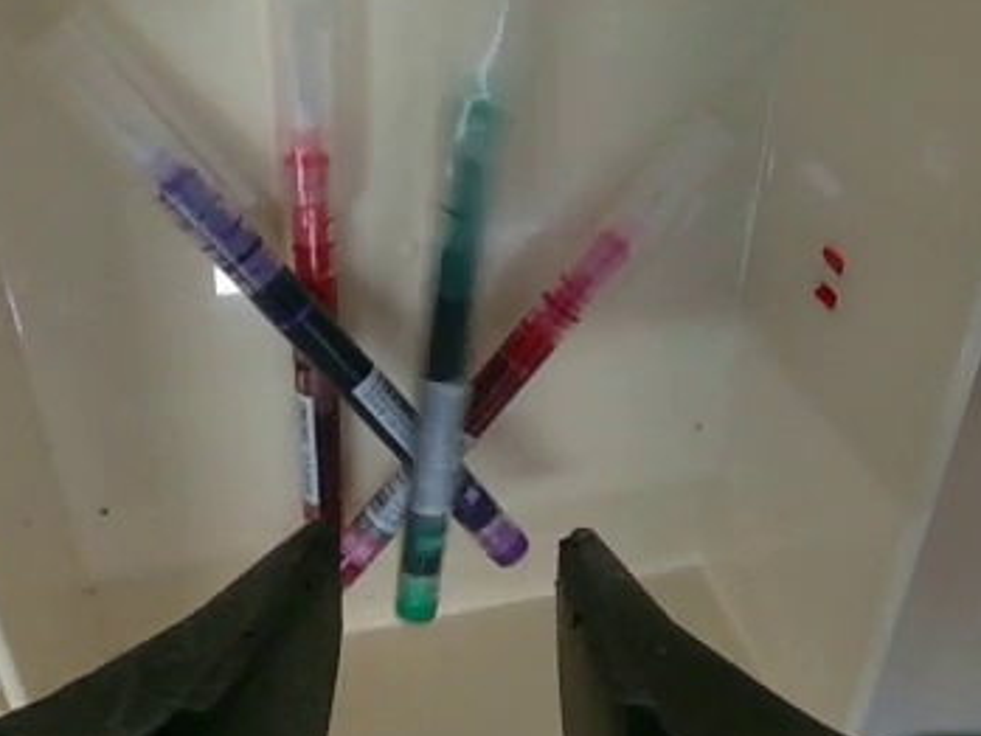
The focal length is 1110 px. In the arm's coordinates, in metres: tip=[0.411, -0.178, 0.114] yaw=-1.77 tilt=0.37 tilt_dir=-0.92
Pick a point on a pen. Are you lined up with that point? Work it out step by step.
Pen: at (661, 198)
Going straight down, the gripper lands at: (348, 256)
Offset right in the image ≈ 0.067 m
Offset up in the image ≈ 0.006 m
Image right, in the arm's axes = (cos(yaw), sin(yaw)) = (cos(-1.77), sin(-1.77)) = (-0.198, -0.980)
Image up, in the arm's axes = (-sin(yaw), cos(yaw)) = (0.980, -0.198)
Move = offset right × image right + offset up × image up = 0.067 × (-0.198, -0.980) + 0.006 × (0.980, -0.198) = (-0.007, -0.067) m
Target = tip + move = (0.411, -0.178) + (-0.007, -0.067) = (0.404, -0.245) m
Distance to move = √((-0.007)² + (-0.067)²) = 0.067 m
Lined up (within 0.02 m)? 0.067 ≥ 0.02, so no
